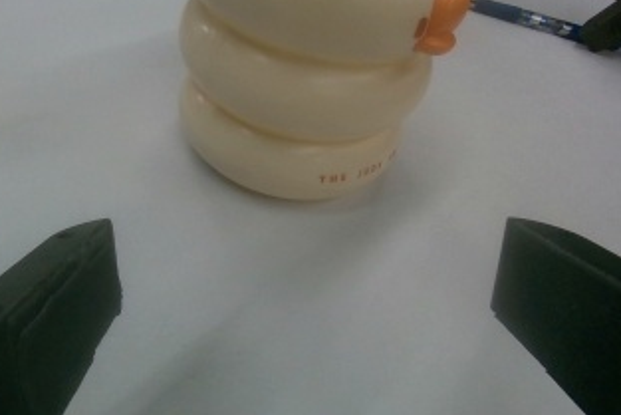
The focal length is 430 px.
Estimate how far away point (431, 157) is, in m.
0.228
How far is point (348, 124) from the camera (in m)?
0.152
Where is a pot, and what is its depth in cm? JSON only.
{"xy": [300, 102], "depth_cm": 14.5}
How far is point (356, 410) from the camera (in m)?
0.137
